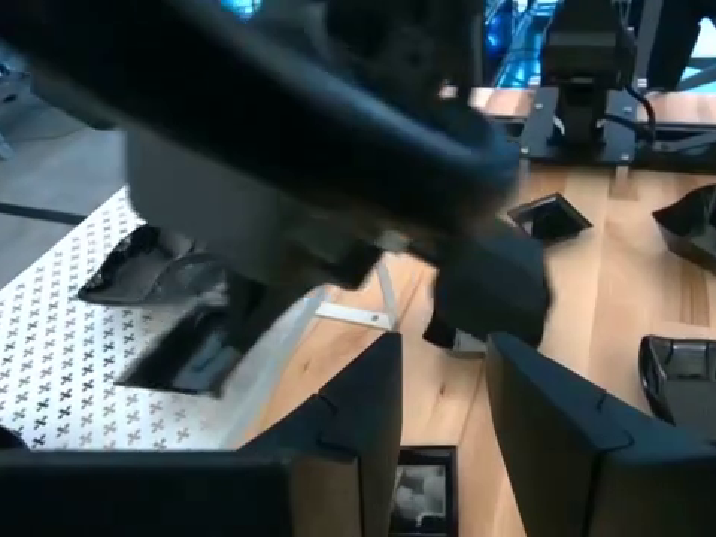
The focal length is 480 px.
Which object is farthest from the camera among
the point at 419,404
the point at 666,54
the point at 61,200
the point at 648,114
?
the point at 61,200

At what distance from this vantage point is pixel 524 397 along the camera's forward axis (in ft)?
0.262

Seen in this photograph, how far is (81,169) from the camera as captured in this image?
2.706 meters

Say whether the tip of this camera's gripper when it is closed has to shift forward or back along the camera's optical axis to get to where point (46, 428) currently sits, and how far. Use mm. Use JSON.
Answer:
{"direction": "forward", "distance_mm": 141}

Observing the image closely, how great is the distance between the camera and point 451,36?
141mm

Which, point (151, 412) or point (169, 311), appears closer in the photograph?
point (151, 412)

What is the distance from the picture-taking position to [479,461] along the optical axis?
32.4 cm

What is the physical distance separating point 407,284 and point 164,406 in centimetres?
26.3

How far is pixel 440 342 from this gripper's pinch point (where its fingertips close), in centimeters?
27.0

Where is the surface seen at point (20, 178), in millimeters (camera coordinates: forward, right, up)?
(2766, -1811, 486)

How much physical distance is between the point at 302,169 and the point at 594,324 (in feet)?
1.169

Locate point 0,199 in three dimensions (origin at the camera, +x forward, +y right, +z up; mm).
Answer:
(2630, -1815, 354)

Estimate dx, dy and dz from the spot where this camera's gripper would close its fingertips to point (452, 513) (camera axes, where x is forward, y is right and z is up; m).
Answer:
(0.193, 0.040, -0.136)

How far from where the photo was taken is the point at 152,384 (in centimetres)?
24.8

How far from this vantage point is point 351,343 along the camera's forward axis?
0.422m

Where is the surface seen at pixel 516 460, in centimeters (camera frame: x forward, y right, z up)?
(8.4, 2.9, -3.5)

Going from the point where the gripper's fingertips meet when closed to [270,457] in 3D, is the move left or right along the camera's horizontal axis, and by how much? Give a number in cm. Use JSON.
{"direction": "left", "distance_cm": 2.7}

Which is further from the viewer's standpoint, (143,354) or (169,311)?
(169,311)

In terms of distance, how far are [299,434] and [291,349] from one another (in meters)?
0.209

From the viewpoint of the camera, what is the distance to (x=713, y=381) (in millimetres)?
304

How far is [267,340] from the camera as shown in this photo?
0.846 feet

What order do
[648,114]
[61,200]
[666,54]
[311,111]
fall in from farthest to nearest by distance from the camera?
1. [61,200]
2. [666,54]
3. [648,114]
4. [311,111]

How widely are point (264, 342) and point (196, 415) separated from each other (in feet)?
0.156

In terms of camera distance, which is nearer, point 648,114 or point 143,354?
point 143,354

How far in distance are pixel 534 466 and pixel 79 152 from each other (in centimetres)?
328.4

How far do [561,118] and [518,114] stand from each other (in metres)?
0.121

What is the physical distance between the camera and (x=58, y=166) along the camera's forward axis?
2787 mm
